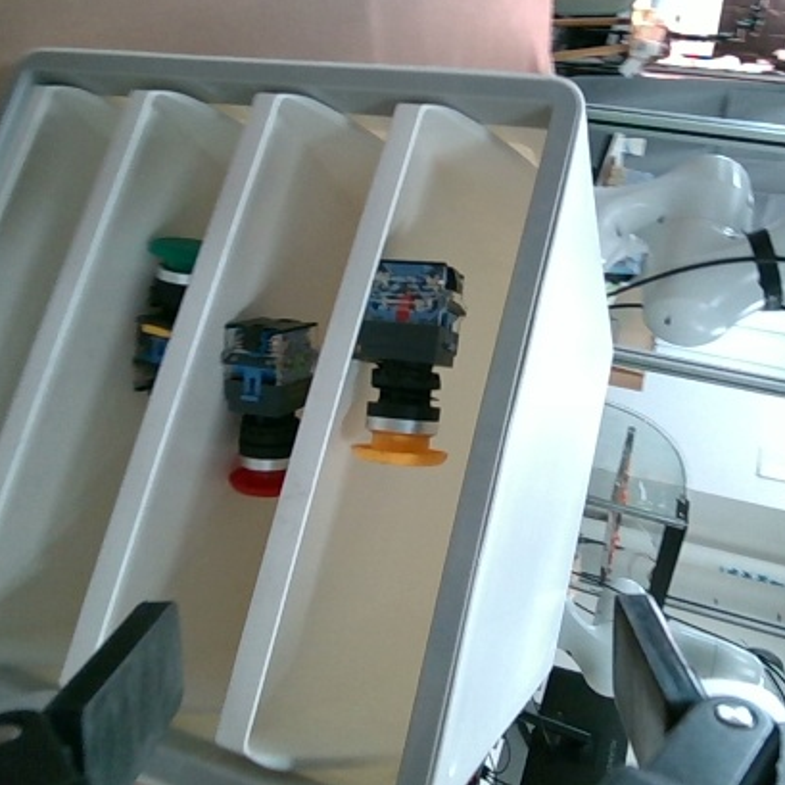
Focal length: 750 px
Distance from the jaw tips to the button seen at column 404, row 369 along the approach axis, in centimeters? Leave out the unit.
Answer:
13.0
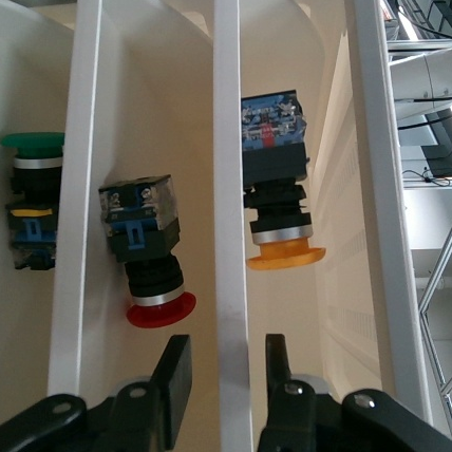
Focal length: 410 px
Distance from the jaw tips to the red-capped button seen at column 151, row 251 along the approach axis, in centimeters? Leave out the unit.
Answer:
4.2
